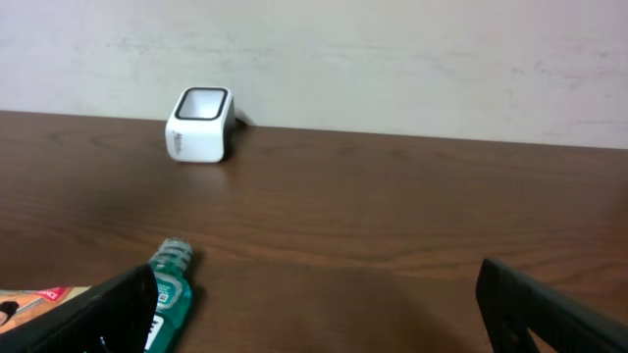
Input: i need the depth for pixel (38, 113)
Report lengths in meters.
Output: 0.646
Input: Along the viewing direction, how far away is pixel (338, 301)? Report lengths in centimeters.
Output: 28.5
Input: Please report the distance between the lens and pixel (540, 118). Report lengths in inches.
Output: 21.2
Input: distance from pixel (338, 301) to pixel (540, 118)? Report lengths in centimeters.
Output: 49.5
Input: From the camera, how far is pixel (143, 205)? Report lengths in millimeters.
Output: 396
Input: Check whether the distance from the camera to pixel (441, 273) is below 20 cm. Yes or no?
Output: No
